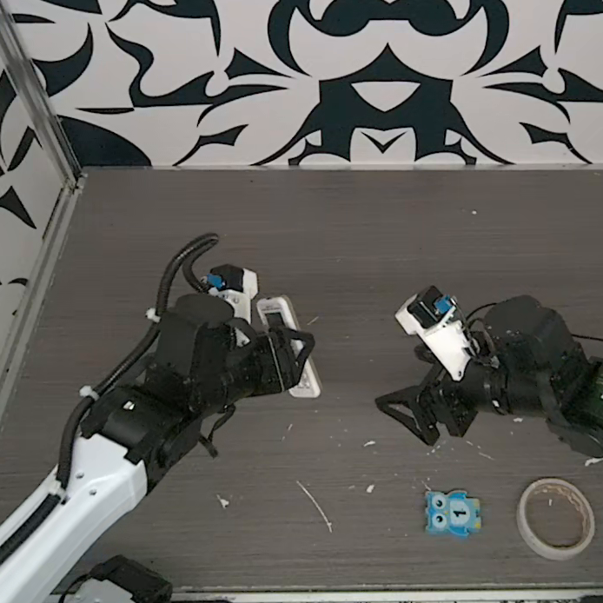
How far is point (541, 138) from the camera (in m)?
1.23
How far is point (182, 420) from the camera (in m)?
0.57
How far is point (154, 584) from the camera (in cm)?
66.8
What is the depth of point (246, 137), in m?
1.22
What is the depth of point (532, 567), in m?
0.81
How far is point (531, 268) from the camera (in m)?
1.09
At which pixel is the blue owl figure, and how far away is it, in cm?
(458, 512), 82.9 cm
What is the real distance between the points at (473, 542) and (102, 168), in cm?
92.5
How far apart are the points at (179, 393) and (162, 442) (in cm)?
5.3
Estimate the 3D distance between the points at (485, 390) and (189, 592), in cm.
44.6
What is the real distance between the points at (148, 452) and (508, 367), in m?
0.32
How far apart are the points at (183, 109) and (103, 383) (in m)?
0.67
